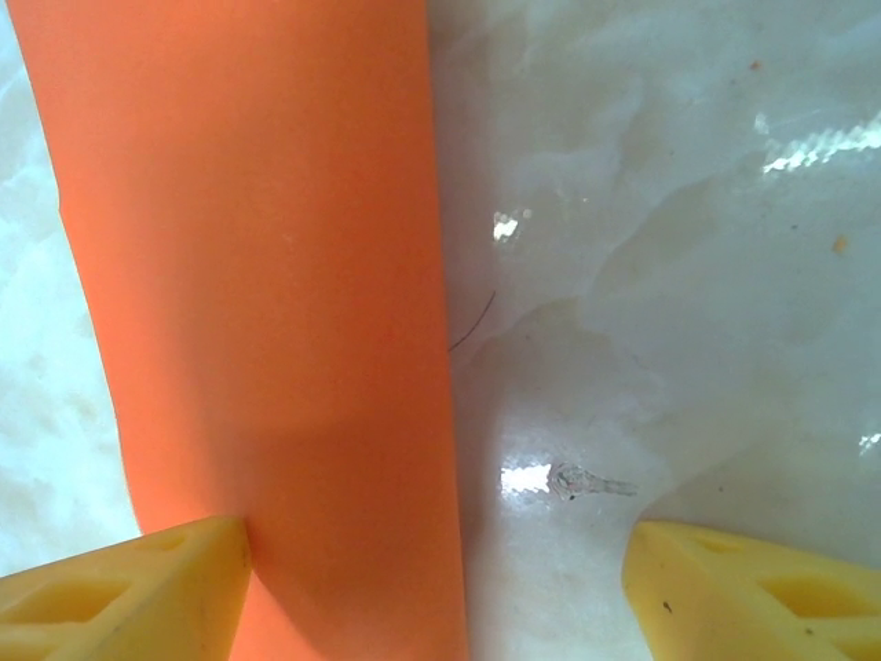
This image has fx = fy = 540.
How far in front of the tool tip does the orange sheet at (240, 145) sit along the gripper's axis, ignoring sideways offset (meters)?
0.01 meters.
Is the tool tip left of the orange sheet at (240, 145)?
No.
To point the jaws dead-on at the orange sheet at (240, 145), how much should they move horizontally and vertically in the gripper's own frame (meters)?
Left 0.03 meters / up 0.06 meters.
